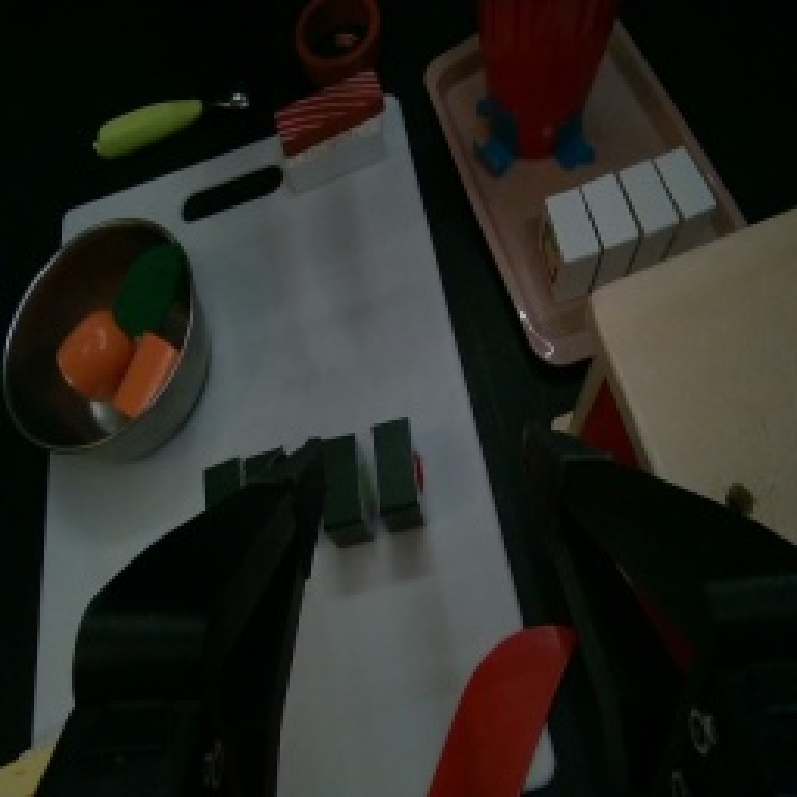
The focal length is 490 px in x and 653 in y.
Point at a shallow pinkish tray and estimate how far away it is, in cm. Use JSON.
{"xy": [630, 116], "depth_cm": 35.7}
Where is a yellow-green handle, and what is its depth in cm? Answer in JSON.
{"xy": [138, 129], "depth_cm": 40.8}
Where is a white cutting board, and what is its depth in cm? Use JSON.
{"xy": [328, 312], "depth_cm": 33.8}
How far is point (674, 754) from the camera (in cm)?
8.2
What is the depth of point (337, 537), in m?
0.263
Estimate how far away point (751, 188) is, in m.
0.323
